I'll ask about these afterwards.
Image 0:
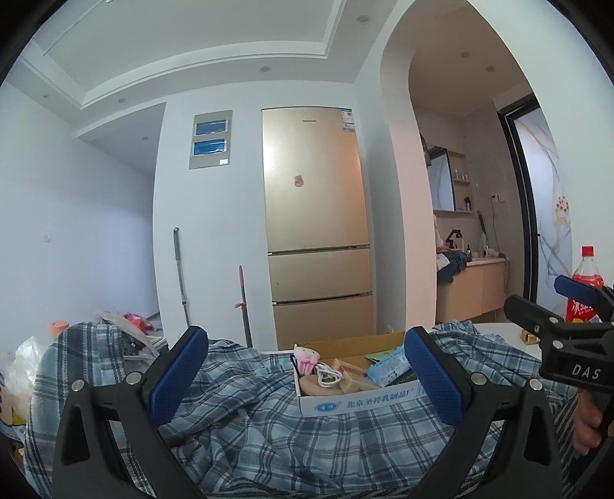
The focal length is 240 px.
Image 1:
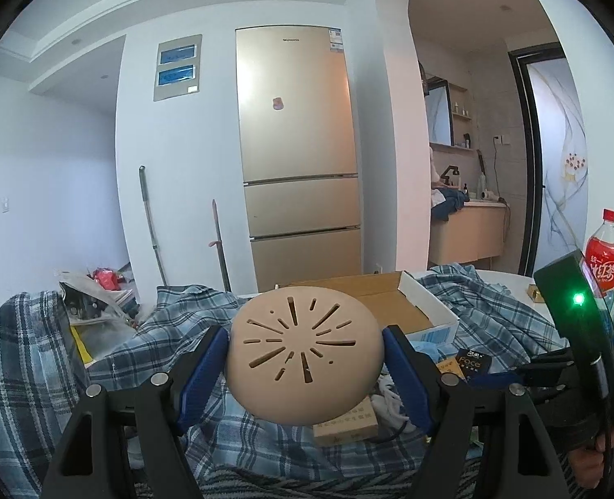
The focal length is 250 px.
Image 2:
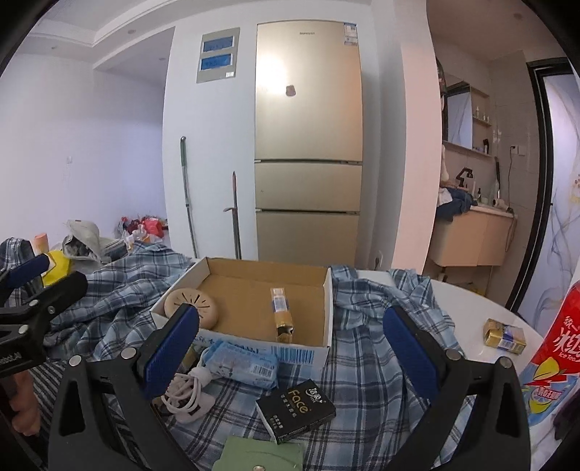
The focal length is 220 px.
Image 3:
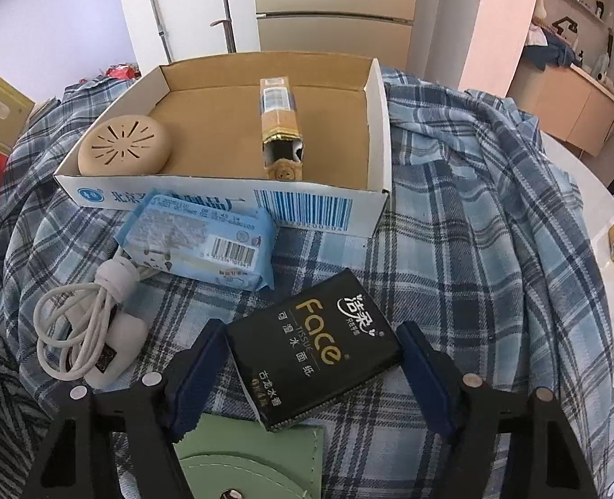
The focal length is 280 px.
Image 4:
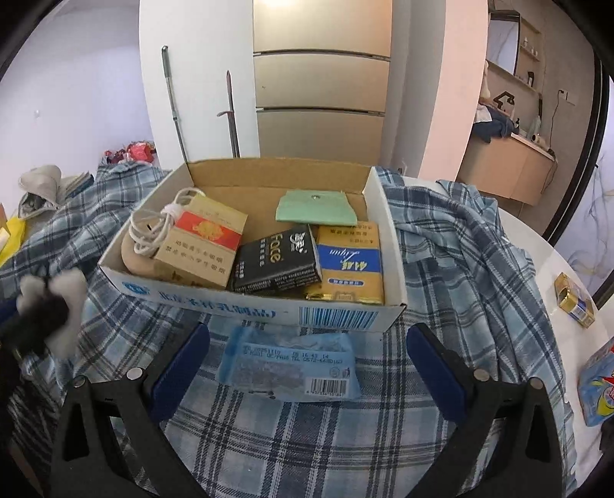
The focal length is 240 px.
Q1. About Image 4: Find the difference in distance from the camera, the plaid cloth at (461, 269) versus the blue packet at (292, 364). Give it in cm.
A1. 7.7 centimetres

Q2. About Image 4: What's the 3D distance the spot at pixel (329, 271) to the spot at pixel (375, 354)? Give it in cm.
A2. 6.9 centimetres

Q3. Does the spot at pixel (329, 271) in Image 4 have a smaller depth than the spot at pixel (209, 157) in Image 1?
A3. yes

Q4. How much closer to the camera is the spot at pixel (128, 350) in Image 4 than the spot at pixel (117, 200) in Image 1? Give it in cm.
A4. 259.2 centimetres

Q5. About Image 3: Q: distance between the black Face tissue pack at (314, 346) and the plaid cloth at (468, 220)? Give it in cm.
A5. 13.3 centimetres

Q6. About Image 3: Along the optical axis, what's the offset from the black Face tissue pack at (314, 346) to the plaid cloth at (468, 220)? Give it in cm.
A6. 5.9 centimetres

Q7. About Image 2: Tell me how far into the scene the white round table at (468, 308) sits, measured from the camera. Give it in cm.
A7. 31.0 centimetres

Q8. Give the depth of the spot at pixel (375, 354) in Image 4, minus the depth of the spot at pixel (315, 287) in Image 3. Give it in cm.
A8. 2.9 centimetres

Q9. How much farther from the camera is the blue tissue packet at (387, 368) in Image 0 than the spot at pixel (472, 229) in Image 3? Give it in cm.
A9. 14.6 centimetres

